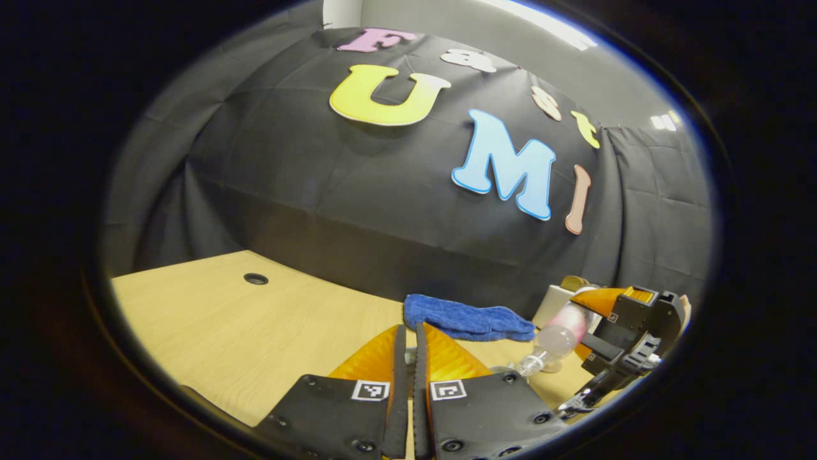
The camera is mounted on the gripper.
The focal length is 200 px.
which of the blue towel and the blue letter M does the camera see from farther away The blue letter M is more distant.
